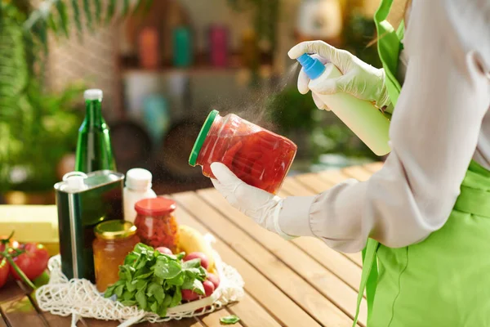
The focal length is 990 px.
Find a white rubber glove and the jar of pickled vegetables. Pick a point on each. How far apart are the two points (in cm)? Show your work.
White rubber glove: at (350, 78), depth ≈ 143.9 cm
Jar of pickled vegetables: at (243, 151), depth ≈ 142.6 cm
Difference across the image ≈ 19.0 cm
Depth difference = 143.9 - 142.6 = 1.3 cm
Distance = sqrt(difference across the image^2 + depth difference^2) = sqrt(19.0^2 + 1.3^2) = 19.0 cm
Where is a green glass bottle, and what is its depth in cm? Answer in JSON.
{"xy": [94, 137], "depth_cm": 171.2}
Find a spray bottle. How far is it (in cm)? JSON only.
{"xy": [349, 107], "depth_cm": 146.8}
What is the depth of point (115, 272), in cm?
160.4
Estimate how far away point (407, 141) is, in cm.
121.6
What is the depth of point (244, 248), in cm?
187.8
